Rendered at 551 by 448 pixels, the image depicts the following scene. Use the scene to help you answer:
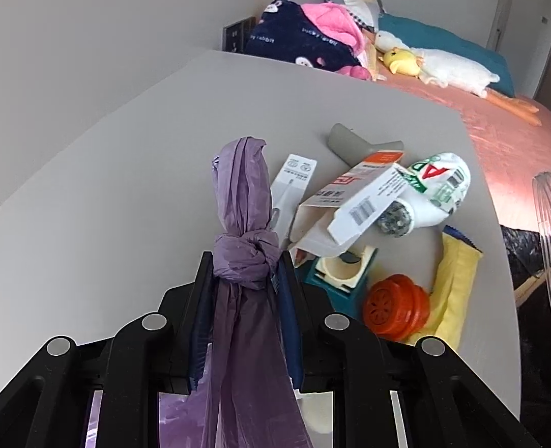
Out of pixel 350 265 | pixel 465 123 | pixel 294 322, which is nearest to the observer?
pixel 294 322

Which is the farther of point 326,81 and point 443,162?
point 326,81

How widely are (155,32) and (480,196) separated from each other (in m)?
0.49

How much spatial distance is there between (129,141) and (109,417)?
33.0 centimetres

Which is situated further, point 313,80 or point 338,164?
point 313,80

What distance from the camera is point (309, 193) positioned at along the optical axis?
0.29 m

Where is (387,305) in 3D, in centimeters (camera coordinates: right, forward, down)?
(7.0, 18.3, 5.1)

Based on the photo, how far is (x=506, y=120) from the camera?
1245mm

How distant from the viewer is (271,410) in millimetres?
87

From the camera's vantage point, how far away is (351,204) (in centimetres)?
19.8

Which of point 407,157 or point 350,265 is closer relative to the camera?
point 350,265

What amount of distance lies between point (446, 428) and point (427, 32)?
2152 millimetres

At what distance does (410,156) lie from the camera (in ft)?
1.18

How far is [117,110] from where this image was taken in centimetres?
36.3

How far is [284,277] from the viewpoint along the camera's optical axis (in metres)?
0.10

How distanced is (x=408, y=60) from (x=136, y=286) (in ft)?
5.36

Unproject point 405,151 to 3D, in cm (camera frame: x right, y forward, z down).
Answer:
(16.4, 36.5, -8.7)

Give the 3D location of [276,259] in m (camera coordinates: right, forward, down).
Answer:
(0.000, 0.115, 0.013)

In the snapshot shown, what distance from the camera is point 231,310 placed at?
0.361ft

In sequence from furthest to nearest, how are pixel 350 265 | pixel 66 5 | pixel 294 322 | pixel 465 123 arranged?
pixel 465 123 → pixel 66 5 → pixel 350 265 → pixel 294 322

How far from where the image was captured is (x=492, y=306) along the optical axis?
0.733 ft

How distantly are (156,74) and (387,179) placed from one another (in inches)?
14.93

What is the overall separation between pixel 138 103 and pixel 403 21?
1.99 m
